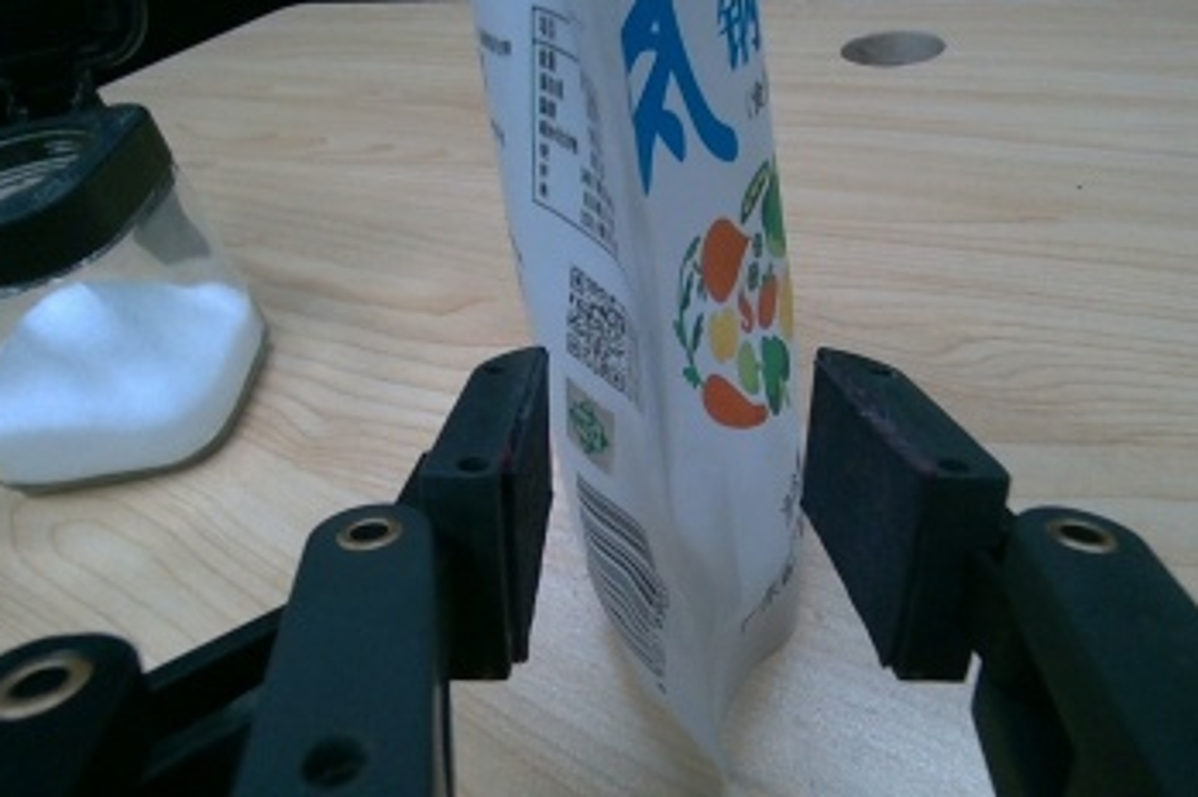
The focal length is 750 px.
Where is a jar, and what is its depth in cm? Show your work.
Position in the image: (77, 321)
Edge pixels: (32, 120), (103, 477)
Size in the image = sqrt((103 - 32)^2 + (477 - 120)^2) = 364 px
True size ≈ 10.3 cm
Depth = focal length * true size / size in the image = 750 * 10.3 / 364 = 21.2 cm
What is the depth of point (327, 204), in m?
0.336
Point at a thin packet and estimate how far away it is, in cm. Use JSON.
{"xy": [619, 49], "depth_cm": 7.5}
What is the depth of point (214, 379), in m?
0.216
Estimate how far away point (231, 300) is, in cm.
24.0
